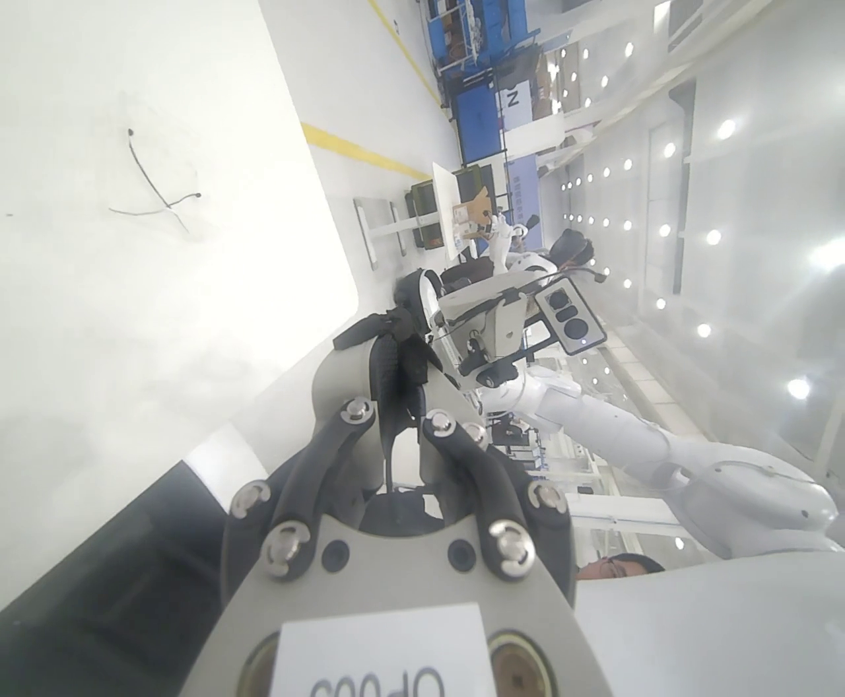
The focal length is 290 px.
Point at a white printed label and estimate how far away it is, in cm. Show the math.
Pixel: (426, 652)
Edges: (278, 650), (487, 650)
Size in the image = 487 - 278 = 209 px
Real size ≈ 3.2 cm
Distance = focal length * real size / size in the image = 290 * 3.2 / 209 = 4.4 cm
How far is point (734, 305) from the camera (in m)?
3.99
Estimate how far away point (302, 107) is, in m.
1.65
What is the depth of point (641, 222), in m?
5.40
